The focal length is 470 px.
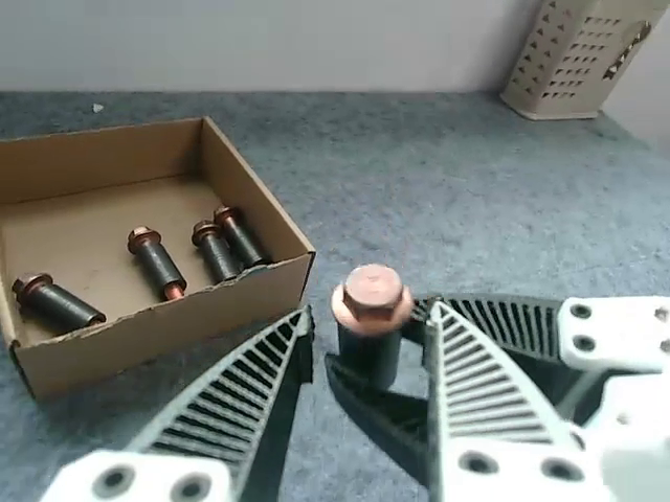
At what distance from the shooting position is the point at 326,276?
330 mm

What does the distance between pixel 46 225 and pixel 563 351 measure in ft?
1.00

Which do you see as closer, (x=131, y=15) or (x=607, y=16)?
(x=131, y=15)

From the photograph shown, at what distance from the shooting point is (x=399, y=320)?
0.12 meters

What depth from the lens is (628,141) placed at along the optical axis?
0.64 meters

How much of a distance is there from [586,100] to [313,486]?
0.64 meters

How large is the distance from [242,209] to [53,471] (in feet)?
0.60

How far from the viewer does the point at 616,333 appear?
123 millimetres

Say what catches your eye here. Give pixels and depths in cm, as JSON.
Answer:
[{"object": "sleeve", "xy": [369, 350], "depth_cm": 13.0}]

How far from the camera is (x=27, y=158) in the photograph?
28.7 centimetres

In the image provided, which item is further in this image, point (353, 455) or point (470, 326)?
point (353, 455)

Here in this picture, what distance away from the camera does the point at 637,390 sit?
4.27 inches

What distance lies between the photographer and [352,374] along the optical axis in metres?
0.14

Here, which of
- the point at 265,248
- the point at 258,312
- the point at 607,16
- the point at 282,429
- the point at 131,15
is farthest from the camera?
the point at 607,16

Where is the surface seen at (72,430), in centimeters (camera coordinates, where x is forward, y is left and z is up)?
(22.3, 12.3, -8.5)

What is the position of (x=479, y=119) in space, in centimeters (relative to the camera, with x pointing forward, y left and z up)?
(57.9, -17.8, 16.0)

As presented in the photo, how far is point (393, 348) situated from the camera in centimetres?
13.4

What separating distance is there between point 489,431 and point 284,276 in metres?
0.20
